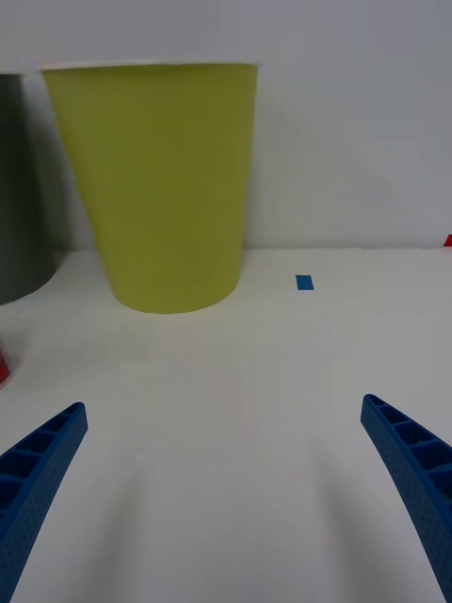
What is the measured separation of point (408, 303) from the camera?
1.337ft

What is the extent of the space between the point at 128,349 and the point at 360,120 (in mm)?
388

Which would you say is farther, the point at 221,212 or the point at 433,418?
the point at 221,212

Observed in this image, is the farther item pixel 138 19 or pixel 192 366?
pixel 138 19

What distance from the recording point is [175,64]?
263 millimetres

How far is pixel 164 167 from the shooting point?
0.309m

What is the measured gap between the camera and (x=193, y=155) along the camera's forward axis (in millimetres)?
310

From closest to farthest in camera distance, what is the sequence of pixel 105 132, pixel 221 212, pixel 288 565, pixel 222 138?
pixel 288 565
pixel 105 132
pixel 222 138
pixel 221 212

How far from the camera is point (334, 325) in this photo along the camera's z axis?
375 mm

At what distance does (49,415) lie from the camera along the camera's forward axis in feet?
0.917

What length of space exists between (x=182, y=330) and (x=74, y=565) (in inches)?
8.45

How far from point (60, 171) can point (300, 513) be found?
1.593 ft

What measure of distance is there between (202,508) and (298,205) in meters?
0.409

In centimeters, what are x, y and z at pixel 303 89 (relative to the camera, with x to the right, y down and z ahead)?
(9.4, -25.3, 43.6)

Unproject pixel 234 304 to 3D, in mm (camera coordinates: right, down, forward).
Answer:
(11, 3, 412)

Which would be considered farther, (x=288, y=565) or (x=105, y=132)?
(x=105, y=132)

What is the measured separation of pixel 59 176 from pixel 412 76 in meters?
0.457

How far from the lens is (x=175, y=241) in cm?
35.3

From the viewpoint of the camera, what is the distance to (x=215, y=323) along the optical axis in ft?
1.252

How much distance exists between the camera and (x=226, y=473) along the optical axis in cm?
23.7

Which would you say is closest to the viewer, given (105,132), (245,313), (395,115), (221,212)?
(105,132)

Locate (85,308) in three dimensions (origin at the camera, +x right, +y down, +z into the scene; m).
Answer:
(-0.156, 0.007, 0.412)

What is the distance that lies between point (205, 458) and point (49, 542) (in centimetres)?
9.9
